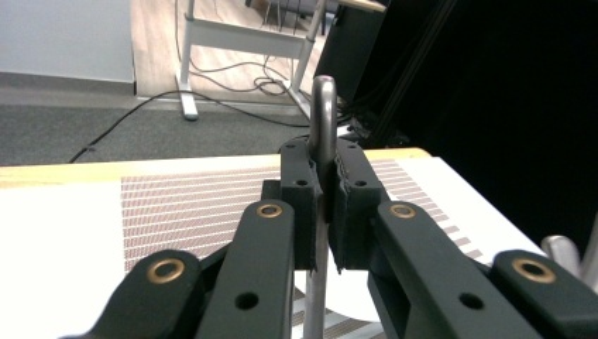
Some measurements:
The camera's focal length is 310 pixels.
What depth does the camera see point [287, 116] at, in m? 1.940 m
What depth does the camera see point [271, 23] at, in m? 3.023 m
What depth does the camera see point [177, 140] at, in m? 1.446 m
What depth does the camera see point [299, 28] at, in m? 3.069 m
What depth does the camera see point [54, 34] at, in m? 1.322 m
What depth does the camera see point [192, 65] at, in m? 2.107 m
